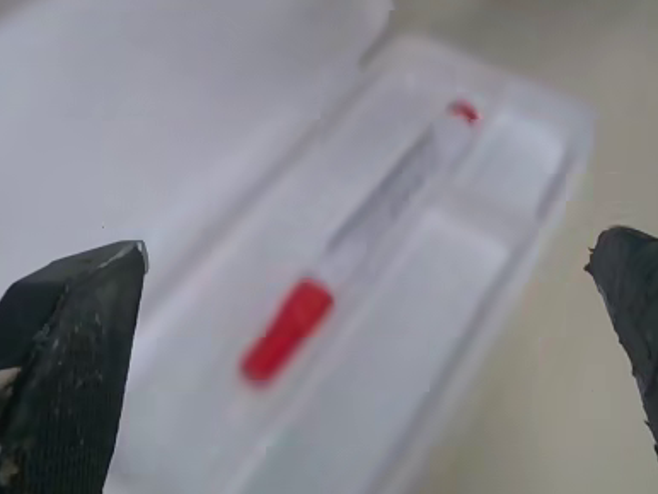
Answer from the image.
Q1. Quick one: the spot at pixel (473, 106) or the spot at pixel (219, 305), which is farther out from the camera? Tell me briefly.
A1. That would be the spot at pixel (473, 106).

Q2. depth from camera for the spot at pixel (205, 312)
Tell me briefly.
A2. Maybe 7.8 in.

Q3. How far from the camera would you say the spot at pixel (573, 200) is? Tell me briefly.
A3. That's 9.2 in.

Q4. Tell me how far it is between the spot at pixel (219, 333) and the spot at pixel (573, 200). Tell me briefly.
A4. Approximately 5.1 in.

Q5. In this picture, how far from the camera is the spot at pixel (357, 302)? Tell me briefly.
A5. 8.0 in from the camera.

